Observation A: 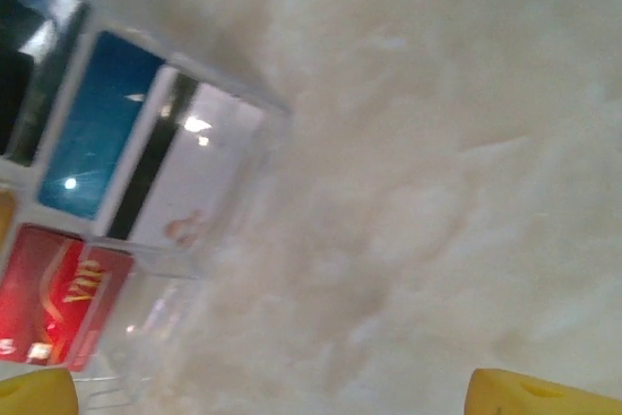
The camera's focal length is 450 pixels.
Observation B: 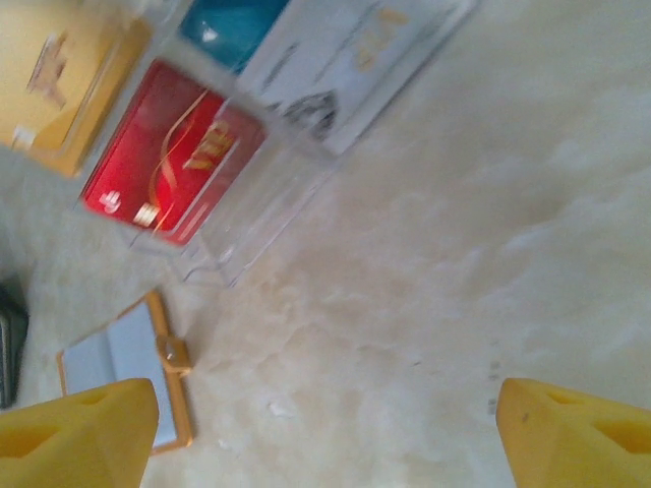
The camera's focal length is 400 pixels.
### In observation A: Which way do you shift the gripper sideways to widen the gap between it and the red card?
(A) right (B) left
A

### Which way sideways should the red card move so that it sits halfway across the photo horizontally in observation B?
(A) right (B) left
A

